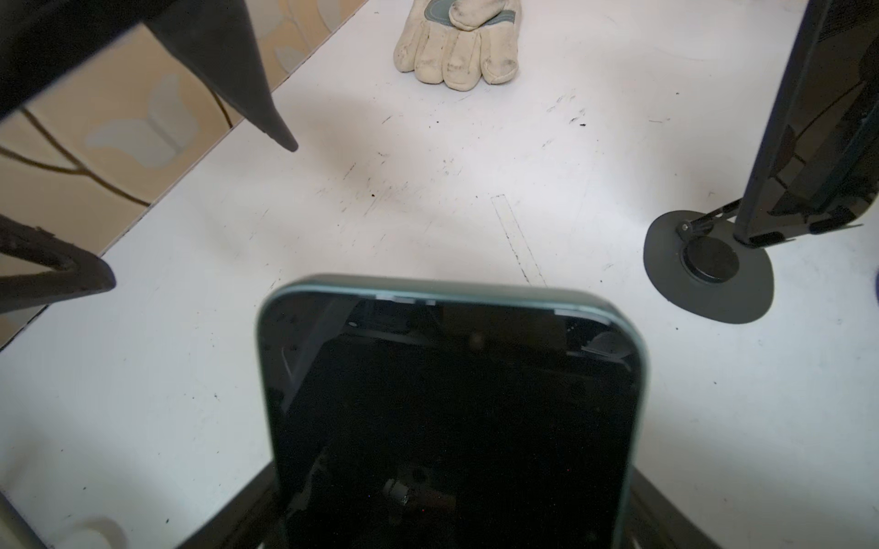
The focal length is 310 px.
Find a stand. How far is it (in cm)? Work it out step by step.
Pixel: (712, 275)
Edge pixels: (648, 277), (768, 257)
Apparent size = √((768 - 648)² + (277 - 257)²) = 122 px
Physical size ≈ 8.9 cm
Depth = focal length · physical size / apparent size = 310 · 8.9 / 122 = 22.6 cm
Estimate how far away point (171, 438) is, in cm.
19.6
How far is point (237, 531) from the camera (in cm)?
6.2
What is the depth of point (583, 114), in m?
0.309
